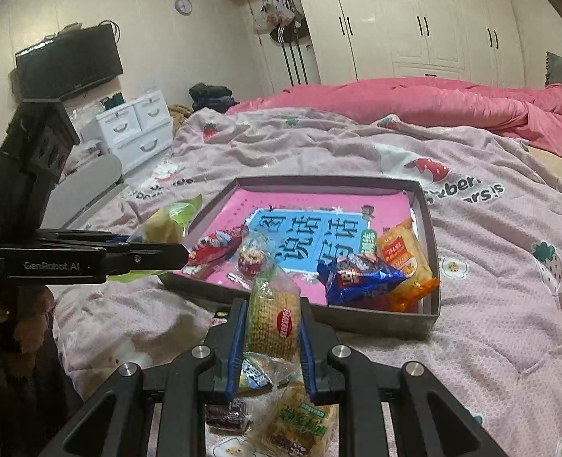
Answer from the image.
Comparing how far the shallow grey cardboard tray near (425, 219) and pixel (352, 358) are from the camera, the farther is the shallow grey cardboard tray near (425, 219).
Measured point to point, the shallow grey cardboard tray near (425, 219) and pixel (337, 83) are 2539 mm apart.
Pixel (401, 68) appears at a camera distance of 1842 mm.
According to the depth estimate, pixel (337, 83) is 2226 mm from the camera.
